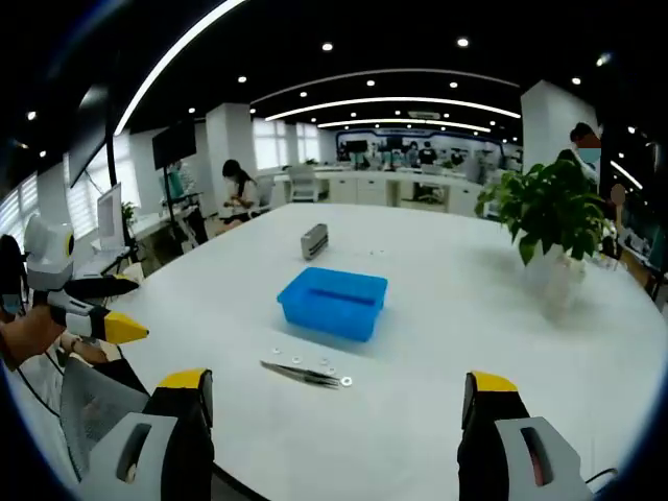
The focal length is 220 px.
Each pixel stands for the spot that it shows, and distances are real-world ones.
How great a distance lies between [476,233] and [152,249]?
3253 millimetres

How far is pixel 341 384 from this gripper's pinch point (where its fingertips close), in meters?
0.171

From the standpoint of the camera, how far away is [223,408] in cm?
22.5

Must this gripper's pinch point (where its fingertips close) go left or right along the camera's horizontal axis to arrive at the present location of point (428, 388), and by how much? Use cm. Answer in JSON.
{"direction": "right", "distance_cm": 11.9}

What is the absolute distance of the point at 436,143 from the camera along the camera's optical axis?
15.585ft

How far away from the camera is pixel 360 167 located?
5.530 meters

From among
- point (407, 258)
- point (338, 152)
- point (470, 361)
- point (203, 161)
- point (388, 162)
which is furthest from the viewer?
point (338, 152)

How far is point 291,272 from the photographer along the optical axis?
1.790 feet

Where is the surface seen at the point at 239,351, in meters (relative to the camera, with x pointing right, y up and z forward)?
(-0.160, -0.140, 0.322)

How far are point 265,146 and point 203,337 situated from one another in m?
6.094

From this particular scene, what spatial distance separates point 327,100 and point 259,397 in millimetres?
5733

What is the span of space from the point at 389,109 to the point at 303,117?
252.2cm

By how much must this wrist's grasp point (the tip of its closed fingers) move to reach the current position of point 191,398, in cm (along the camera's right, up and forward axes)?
(-6.6, 0.5, -5.8)

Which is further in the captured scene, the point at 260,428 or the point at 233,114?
the point at 233,114

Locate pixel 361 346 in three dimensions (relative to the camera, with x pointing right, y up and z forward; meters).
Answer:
(0.039, -0.124, 0.328)

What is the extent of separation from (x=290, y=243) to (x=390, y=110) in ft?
19.664

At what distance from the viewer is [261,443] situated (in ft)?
0.616

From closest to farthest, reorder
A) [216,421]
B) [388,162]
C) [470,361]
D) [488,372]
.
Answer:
[216,421] < [488,372] < [470,361] < [388,162]

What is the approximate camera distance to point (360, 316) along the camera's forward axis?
1.266 ft

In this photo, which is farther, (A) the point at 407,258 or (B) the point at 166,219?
(B) the point at 166,219

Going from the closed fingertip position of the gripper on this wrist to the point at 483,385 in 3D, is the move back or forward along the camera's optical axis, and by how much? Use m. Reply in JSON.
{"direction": "back", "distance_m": 0.049}

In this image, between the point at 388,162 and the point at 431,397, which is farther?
the point at 388,162

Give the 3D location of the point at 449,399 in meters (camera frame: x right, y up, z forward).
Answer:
(0.148, -0.174, 0.224)

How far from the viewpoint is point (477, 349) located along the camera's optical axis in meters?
0.288

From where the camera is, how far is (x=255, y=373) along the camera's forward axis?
0.285 m

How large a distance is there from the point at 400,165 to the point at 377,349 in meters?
5.823

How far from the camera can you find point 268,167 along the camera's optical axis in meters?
5.384
